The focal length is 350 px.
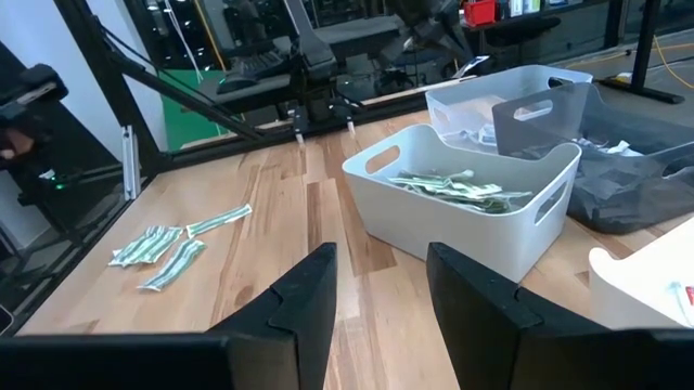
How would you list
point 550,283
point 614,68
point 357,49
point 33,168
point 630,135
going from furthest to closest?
point 614,68
point 357,49
point 33,168
point 630,135
point 550,283

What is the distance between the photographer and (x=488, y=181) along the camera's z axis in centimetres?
38.5

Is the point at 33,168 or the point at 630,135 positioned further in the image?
the point at 33,168

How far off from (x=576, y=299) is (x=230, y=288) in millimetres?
317

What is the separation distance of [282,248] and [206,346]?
15.18 inches

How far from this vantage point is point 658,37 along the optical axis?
12.657ft

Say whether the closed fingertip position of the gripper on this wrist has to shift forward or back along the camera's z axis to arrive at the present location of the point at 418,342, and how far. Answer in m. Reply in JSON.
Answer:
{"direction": "forward", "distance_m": 0.156}

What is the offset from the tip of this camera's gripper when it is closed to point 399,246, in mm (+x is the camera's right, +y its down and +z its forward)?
(37, 33, 251)

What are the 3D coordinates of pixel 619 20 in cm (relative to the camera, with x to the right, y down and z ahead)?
(292.5, -193.1, 381.8)

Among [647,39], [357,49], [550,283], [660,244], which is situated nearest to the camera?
[660,244]

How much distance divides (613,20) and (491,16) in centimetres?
259.1

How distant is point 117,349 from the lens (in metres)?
0.035

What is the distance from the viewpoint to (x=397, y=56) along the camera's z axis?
47.9 centimetres

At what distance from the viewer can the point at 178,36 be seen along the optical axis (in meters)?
2.550

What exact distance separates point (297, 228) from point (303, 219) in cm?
1.9

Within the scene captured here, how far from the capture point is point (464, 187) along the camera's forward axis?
36.7cm

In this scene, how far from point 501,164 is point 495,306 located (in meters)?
0.335

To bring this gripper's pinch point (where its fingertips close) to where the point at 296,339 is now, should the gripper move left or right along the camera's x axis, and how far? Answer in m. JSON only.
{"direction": "left", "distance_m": 0.020}

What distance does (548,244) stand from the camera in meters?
0.317

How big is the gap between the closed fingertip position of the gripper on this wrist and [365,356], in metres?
0.185

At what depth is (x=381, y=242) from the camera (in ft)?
1.263

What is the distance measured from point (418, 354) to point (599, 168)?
242mm

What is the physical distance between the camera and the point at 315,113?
734 mm

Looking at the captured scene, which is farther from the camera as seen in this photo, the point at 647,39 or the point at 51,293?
the point at 647,39

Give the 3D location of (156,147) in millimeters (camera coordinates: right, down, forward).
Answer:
(-409, -100, 728)

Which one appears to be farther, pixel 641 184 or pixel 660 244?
pixel 641 184

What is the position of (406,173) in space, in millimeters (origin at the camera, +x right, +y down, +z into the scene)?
(67, -28, 444)
